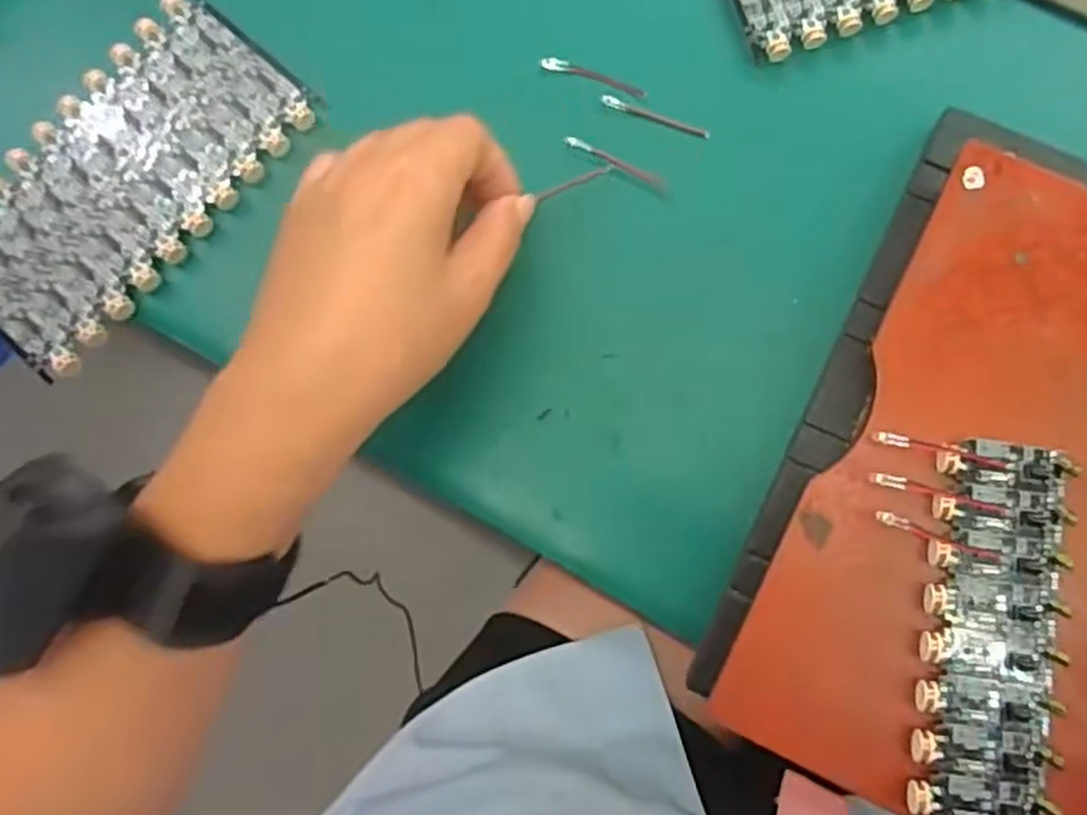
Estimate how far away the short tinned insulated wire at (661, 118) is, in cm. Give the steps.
Edge pixels: (600, 98), (709, 135)
Real span ~ 4.9 cm
Apparent span = sqrt((709 - 600)**2 + (135 - 98)**2) = 115 px
Focal length ~ 830 px
Distance from the camera = focal length * real span / apparent span = 830 * 4.9 / 115 = 35.4 cm
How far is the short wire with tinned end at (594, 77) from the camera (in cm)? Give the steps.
Edge pixels: (539, 61), (645, 92)
Real span ~ 4.8 cm
Apparent span = sqrt((645 - 539)**2 + (92 - 61)**2) = 110 px
Distance from the camera = focal length * real span / apparent span = 830 * 4.8 / 110 = 36.2 cm
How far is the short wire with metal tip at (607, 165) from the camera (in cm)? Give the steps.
Edge pixels: (561, 184), (664, 194)
Real span ~ 4.4 cm
Apparent span = sqrt((664 - 561)**2 + (194 - 184)**2) = 103 px
Distance from the camera = focal length * real span / apparent span = 830 * 4.4 / 103 = 35.5 cm
